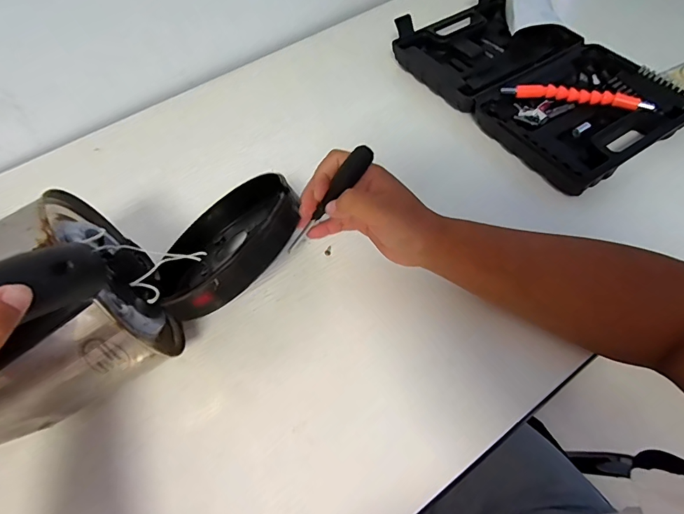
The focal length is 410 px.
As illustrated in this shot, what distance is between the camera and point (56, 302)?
10.08 inches

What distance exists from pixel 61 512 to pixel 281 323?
8.59 inches

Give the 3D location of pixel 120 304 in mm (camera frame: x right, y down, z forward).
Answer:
(-159, 35, 313)

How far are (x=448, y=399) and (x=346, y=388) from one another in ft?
0.290

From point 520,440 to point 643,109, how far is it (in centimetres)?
42.7

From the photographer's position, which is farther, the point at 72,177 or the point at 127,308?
the point at 72,177

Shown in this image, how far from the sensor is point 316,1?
1142 mm

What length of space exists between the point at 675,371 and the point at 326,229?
0.303 m

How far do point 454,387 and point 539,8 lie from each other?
548 mm

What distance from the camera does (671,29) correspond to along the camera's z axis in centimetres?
75.9

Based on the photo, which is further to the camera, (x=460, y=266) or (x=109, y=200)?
(x=109, y=200)

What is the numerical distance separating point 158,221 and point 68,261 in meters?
0.235

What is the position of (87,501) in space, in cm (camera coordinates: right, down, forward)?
(-19.9, 19.2, 34.5)

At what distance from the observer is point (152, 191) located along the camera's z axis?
51.6 centimetres

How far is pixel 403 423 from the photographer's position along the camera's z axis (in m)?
0.345

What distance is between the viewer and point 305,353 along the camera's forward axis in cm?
38.5

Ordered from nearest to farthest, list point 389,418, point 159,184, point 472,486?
point 389,418, point 472,486, point 159,184

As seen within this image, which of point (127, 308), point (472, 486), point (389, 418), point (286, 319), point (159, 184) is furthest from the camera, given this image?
point (159, 184)

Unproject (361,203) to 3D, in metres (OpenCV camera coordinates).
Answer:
(0.017, -0.041, 0.323)

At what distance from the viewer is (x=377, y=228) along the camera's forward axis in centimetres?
33.3

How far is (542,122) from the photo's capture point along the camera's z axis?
1.621ft

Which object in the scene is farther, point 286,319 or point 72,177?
point 72,177

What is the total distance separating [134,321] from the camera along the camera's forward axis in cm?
32.1
